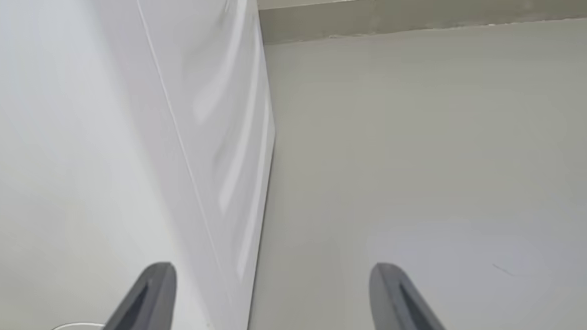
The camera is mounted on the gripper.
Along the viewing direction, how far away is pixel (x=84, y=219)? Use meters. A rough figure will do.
0.29 meters
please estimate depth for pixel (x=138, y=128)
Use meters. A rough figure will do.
0.25 meters
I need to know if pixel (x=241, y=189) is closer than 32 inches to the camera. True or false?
true
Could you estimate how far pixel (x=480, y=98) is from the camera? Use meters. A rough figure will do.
0.78 meters
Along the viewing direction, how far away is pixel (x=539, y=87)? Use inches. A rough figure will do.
31 inches
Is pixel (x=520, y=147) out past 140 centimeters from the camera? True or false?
false
